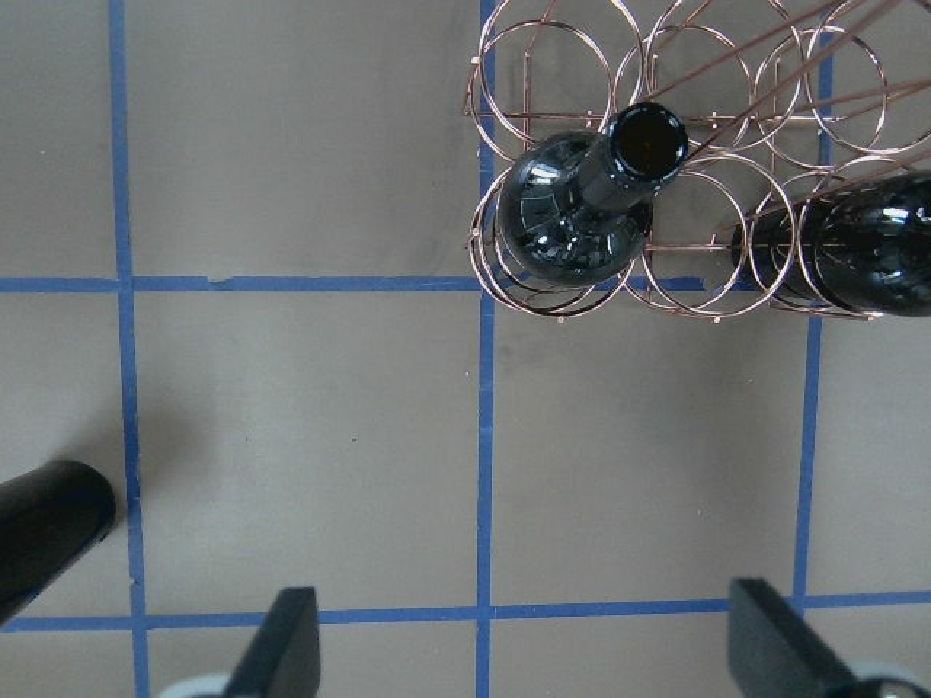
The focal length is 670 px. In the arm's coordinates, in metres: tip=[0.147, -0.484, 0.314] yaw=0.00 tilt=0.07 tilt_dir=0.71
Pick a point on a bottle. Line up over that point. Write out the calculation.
Bottle: at (576, 195)
Where the gripper would land: (463, 411)
Error right in the image ≈ 0.038 m
Error up in the image ≈ 0.115 m
Image right, in the arm's axes = (cos(yaw), sin(yaw)) = (cos(0.00), sin(0.00)) = (1.000, 0.000)
Image up, in the arm's axes = (-sin(yaw), cos(yaw)) = (0.000, 1.000)
Move = error right · image right + error up · image up = 0.038 · (1.000, 0.000) + 0.115 · (0.000, 1.000) = (0.038, 0.115) m
Target = tip + move = (0.147, -0.484) + (0.038, 0.115) = (0.185, -0.369) m
Distance to move = √(0.038² + 0.115²) = 0.121 m
Lined up before the move (within 0.02 m)? 0.121 ≥ 0.02, so no
